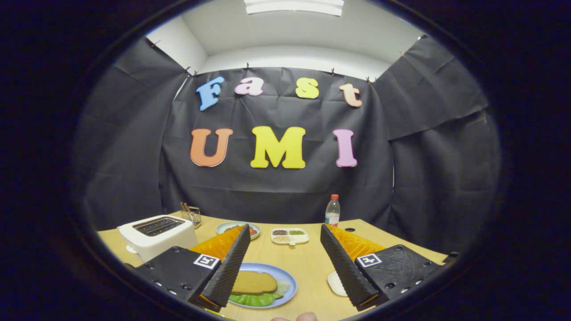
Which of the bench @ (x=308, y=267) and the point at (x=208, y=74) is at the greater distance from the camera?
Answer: Looks like the point at (x=208, y=74).
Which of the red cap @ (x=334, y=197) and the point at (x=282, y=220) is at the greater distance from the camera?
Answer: Looks like the point at (x=282, y=220).
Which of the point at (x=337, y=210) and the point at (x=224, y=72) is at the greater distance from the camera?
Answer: Looks like the point at (x=224, y=72).
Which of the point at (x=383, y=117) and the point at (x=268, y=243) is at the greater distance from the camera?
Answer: Looks like the point at (x=383, y=117).
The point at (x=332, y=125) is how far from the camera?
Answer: I'd estimate 0.970 m.
